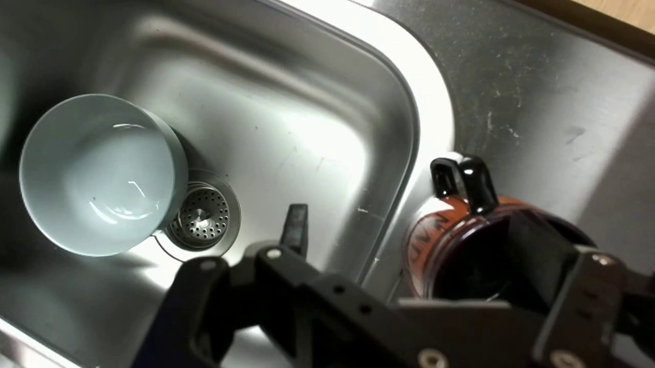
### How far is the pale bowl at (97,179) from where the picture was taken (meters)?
Around 0.478 meters

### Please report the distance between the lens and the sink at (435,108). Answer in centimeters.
Around 28.2 centimeters

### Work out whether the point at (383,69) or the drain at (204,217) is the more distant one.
The drain at (204,217)

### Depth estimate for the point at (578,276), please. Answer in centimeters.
Around 10.2 centimeters

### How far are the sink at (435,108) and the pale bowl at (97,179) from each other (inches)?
Around 16.8 inches

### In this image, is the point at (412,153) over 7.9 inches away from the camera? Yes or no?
Yes

